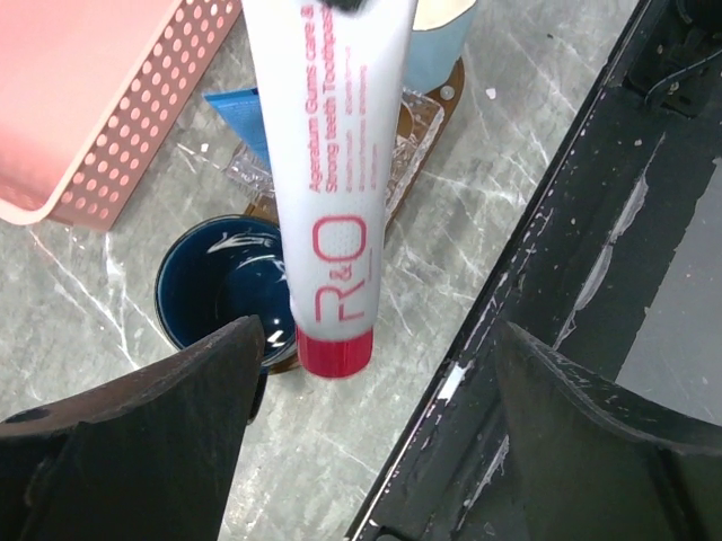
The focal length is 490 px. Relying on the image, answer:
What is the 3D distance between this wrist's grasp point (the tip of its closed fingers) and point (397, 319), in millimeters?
238

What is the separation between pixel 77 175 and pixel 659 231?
1.422 feet

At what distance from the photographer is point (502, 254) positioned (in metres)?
0.39

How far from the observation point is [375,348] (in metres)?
0.38

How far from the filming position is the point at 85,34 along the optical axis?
1.405ft

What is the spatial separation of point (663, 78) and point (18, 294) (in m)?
0.56

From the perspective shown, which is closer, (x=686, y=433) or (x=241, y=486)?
(x=686, y=433)

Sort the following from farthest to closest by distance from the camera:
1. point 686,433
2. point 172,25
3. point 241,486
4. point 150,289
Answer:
point 150,289 → point 241,486 → point 172,25 → point 686,433

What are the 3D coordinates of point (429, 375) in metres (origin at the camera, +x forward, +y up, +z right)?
(0.378, -0.083, 0.054)

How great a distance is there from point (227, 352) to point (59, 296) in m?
0.34

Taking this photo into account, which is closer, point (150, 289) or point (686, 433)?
point (686, 433)

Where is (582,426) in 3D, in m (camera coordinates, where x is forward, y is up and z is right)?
(0.078, -0.026, 0.037)

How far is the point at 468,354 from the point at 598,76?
0.27 m

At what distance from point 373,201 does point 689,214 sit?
367 millimetres

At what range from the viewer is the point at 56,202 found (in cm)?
32.3

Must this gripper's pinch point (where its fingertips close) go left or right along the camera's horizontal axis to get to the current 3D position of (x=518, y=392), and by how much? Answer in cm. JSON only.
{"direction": "right", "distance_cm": 3.4}

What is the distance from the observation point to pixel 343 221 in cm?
13.0

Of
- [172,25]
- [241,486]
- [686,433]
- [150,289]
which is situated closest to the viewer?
[686,433]

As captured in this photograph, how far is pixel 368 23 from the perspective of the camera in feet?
0.36

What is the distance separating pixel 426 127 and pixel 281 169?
19.1 cm

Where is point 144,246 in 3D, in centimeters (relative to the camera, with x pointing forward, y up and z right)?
(40.2, 1.9, -17.2)

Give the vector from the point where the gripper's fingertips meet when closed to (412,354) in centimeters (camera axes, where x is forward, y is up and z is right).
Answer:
(23.2, -4.8, 3.5)

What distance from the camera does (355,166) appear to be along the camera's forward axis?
124mm

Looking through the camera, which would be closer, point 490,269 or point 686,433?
point 686,433

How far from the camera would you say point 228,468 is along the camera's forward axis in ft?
0.41

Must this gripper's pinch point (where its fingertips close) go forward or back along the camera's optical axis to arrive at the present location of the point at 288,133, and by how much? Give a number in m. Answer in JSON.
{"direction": "back", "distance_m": 0.028}

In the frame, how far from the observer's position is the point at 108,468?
7.4 cm
